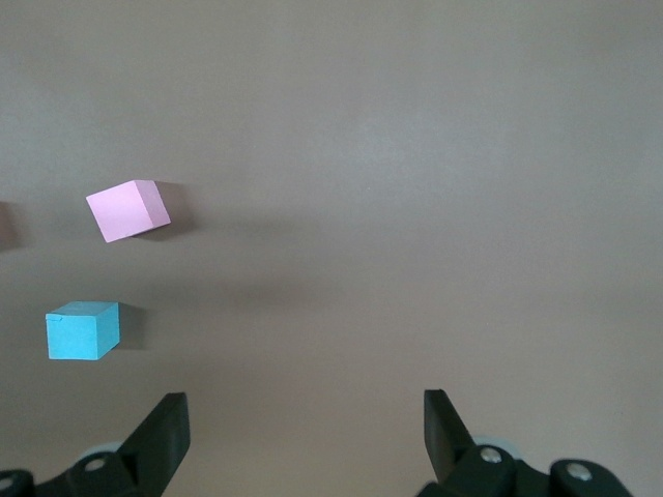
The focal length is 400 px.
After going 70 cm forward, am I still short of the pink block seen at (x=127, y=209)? no
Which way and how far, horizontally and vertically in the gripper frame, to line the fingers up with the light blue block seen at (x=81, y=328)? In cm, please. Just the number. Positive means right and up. [-30.0, -7.6]
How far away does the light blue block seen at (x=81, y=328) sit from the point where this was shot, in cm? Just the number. 49.4
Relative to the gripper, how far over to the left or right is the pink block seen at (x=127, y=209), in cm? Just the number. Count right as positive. -23.0
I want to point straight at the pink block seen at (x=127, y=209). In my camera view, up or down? up
